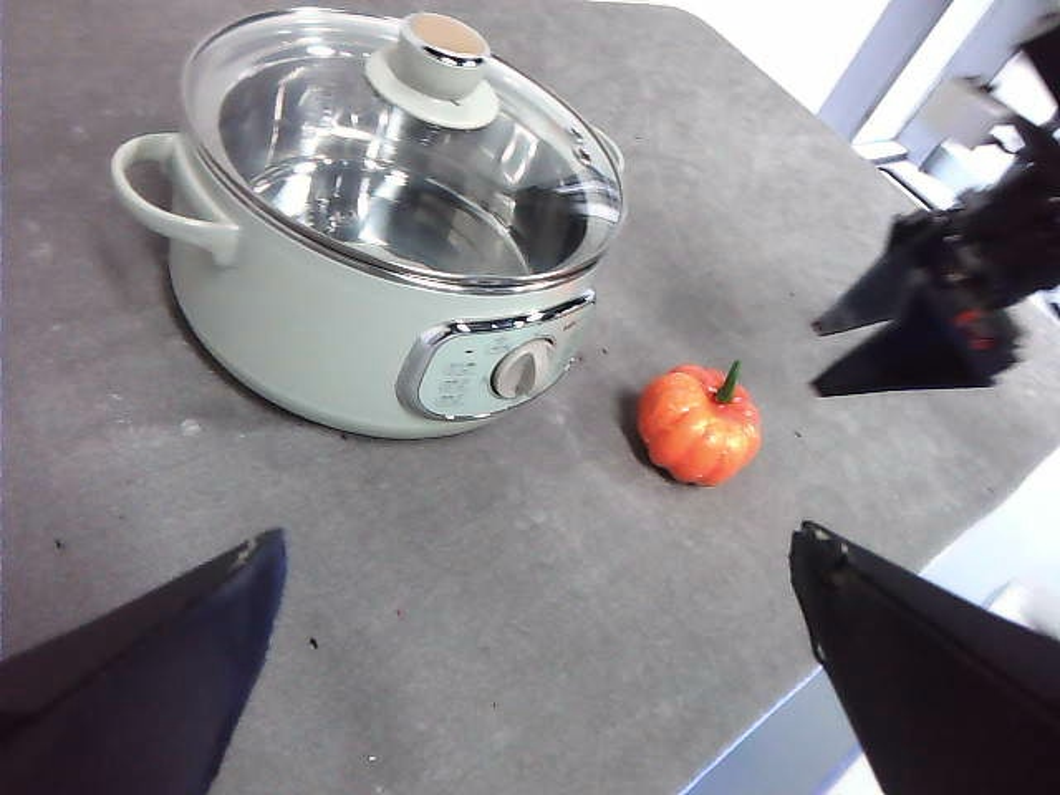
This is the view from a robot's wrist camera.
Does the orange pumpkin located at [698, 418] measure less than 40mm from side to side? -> no
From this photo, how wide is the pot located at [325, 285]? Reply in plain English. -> Around 248mm across.
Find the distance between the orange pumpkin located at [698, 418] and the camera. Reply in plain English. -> Estimated at 483mm.
